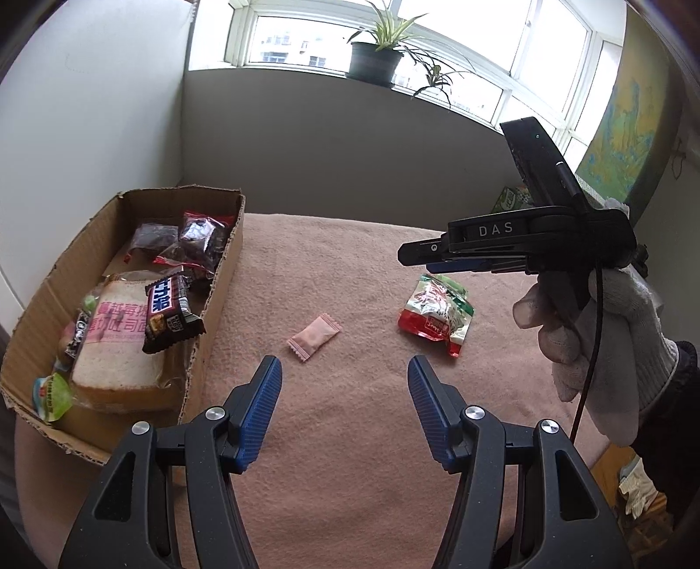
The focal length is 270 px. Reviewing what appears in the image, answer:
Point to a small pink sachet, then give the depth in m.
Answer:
[313, 336], 0.225 m

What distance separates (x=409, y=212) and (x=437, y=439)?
2.981ft

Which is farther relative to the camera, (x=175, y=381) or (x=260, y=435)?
(x=175, y=381)

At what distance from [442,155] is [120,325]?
0.902m

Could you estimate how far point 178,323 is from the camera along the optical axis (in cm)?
12.6

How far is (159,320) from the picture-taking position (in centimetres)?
12.1

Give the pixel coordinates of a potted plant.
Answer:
[376, 57]

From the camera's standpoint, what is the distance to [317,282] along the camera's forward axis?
27.4 centimetres

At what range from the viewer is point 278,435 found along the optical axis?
161 millimetres

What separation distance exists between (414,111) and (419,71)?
2.851 ft

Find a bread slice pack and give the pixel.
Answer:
(118, 350)

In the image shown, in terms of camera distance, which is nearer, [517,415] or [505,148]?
[517,415]

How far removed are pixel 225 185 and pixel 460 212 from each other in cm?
82.9

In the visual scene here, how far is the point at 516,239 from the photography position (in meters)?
0.122

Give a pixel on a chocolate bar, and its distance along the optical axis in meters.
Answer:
(168,313), 0.124 meters

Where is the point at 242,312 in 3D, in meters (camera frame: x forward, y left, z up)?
(0.227, 0.091, -0.019)

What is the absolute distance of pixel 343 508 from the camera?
133mm

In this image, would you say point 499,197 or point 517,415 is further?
point 499,197

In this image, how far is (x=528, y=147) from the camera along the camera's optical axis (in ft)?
0.418

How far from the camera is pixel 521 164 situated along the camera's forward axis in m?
0.136

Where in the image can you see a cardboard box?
(220,279)

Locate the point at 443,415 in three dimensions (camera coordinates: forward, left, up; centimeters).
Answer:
(7.8, -3.3, -4.1)
